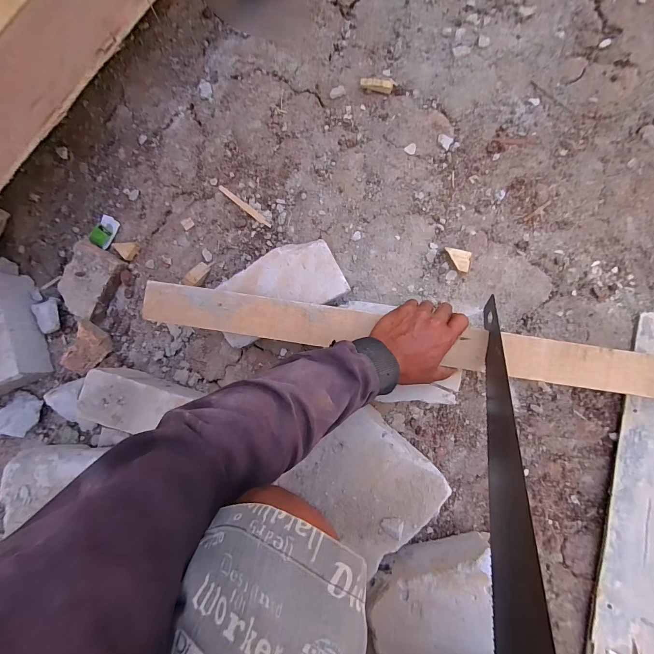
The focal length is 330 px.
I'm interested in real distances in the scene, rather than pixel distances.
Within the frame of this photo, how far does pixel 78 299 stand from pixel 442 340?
61.4 cm

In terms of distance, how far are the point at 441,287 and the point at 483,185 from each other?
191 mm

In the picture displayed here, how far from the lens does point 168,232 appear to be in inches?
23.59

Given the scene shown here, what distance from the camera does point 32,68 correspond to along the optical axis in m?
0.475

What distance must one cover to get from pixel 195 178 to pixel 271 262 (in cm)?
25.4

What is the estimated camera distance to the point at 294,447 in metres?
0.275

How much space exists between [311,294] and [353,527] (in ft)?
1.104

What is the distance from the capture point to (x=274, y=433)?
0.252m

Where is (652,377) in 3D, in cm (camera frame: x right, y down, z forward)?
(40.5, 6.3, 41.4)

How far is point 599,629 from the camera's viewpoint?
0.479 m

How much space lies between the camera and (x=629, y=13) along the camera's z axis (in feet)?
1.753

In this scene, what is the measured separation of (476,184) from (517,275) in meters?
0.168

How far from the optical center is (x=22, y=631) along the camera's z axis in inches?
4.62

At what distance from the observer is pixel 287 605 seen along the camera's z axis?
0.152 meters

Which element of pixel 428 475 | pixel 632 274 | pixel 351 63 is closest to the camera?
pixel 428 475

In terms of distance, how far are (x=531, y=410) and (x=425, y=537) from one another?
0.883 ft

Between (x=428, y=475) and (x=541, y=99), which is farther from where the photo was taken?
(x=541, y=99)

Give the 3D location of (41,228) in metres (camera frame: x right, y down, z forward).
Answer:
(-0.556, -0.192, 0.649)

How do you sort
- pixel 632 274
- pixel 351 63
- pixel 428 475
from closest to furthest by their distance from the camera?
pixel 428 475 < pixel 632 274 < pixel 351 63

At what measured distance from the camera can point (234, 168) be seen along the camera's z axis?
58.8 cm

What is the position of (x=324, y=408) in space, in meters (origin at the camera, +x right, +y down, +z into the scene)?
(-0.002, 0.074, 0.303)

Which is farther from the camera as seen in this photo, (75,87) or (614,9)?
(614,9)

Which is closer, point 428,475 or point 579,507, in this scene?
point 428,475
